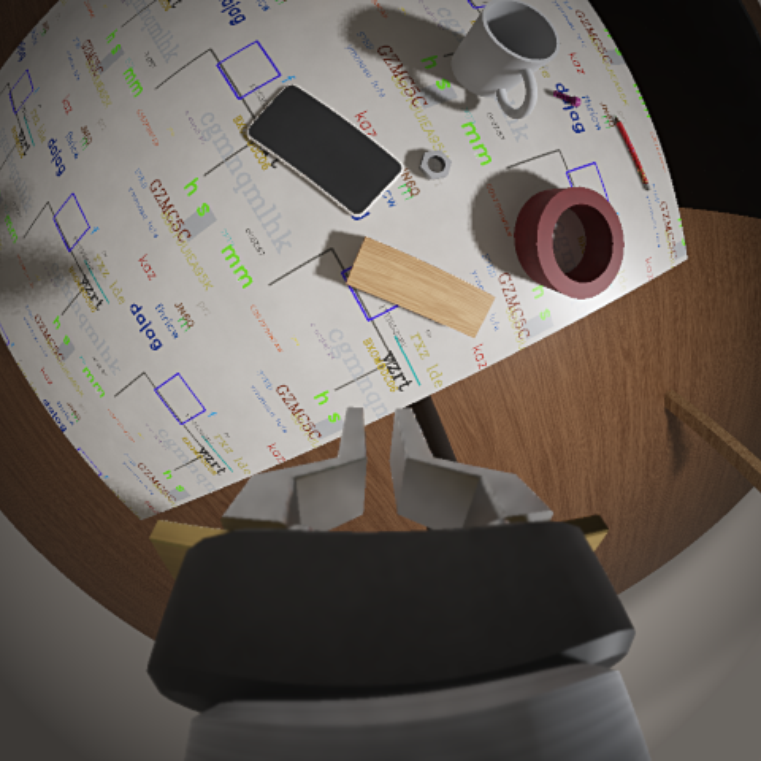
Projected onto the approach axis, the distance from the fingertips to the phone comes to 23.3 centimeters.
The up/down move of the end effector in its own frame that lines it up with the block is 0.6 centimeters up.
The roll of tape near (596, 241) lies to the gripper's right.
Getting the TCP in line with the pen takes 31.0 centimeters to the right and 18.7 centimeters up.
